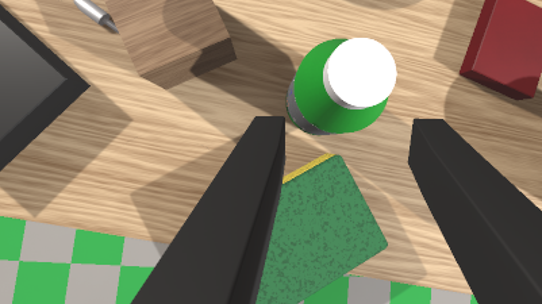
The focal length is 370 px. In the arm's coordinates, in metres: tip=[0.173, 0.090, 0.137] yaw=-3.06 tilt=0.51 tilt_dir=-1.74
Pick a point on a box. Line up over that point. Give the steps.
Box: pixel (510, 45)
Where the gripper would land: (295, 140)
Gap right in the picture: about 0.162 m
Gap up in the picture: about 0.075 m
Picture right, in the arm's axes = (cos(yaw), sin(yaw)) = (cos(-3.06), sin(-3.06)) = (-0.997, -0.082)
Picture up, in the arm's axes = (-sin(yaw), cos(yaw)) = (0.082, -0.997)
Move = gap right * picture right + gap up * picture up = 0.162 * (-0.997, -0.082) + 0.075 * (0.082, -0.997) = (-0.155, -0.088) m
New position = tip + move = (0.173, 0.090) + (-0.155, -0.088) = (0.018, 0.002) m
Distance to move = sqrt((-0.155)^2 + (-0.088)^2) = 0.178 m
Lined up to begin with (within 0.02 m)? 0.178 >= 0.02, so no
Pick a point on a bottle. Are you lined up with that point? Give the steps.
Bottle: pixel (345, 81)
Where the gripper would land: (295, 140)
Gap right in the picture: about 0.010 m
Gap up in the picture: about 0.025 m
Picture right, in the arm's axes = (cos(yaw), sin(yaw)) = (cos(-3.06), sin(-3.06)) = (-0.997, -0.082)
Picture up, in the arm's axes = (-sin(yaw), cos(yaw)) = (0.082, -0.997)
Move = gap right * picture right + gap up * picture up = 0.010 * (-0.997, -0.082) + 0.025 * (0.082, -0.997) = (-0.008, -0.026) m
New position = tip + move = (0.173, 0.090) + (-0.008, -0.026) = (0.165, 0.064) m
Distance to move = sqrt((-0.008)^2 + (-0.026)^2) = 0.027 m
Lined up (within 0.02 m)? 0.027 >= 0.02, so no
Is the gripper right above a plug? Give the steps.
Plug: pixel (93, 12)
Where the gripper would land: (295, 140)
Gap right in the picture: about -0.141 m
Gap up in the picture: about 0.087 m
Picture right, in the arm's axes = (cos(yaw), sin(yaw)) = (cos(-3.06), sin(-3.06)) = (-0.997, -0.082)
Picture up, in the arm's axes = (-sin(yaw), cos(yaw)) = (0.082, -0.997)
Move = gap right * picture right + gap up * picture up = -0.141 * (-0.997, -0.082) + 0.087 * (0.082, -0.997) = (0.148, -0.075) m
New position = tip + move = (0.173, 0.090) + (0.148, -0.075) = (0.321, 0.015) m
Distance to move = sqrt(0.148^2 + (-0.075)^2) = 0.166 m
Lined up (within 0.02 m)? 0.166 >= 0.02, so no
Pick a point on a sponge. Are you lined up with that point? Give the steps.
Sponge: pixel (315, 235)
Where the gripper would land: (295, 140)
Gap right in the picture: about 0.010 m
Gap up in the picture: about -0.058 m
Picture right, in the arm's axes = (cos(yaw), sin(yaw)) = (cos(-3.06), sin(-3.06)) = (-0.997, -0.082)
Picture up, in the arm's axes = (-sin(yaw), cos(yaw)) = (0.082, -0.997)
Move = gap right * picture right + gap up * picture up = 0.010 * (-0.997, -0.082) + (-0.058) * (0.082, -0.997) = (-0.015, 0.057) m
New position = tip + move = (0.173, 0.090) + (-0.015, 0.057) = (0.158, 0.147) m
Distance to move = sqrt((-0.015)^2 + 0.057^2) = 0.059 m
Lined up (within 0.02 m)? 0.059 >= 0.02, so no
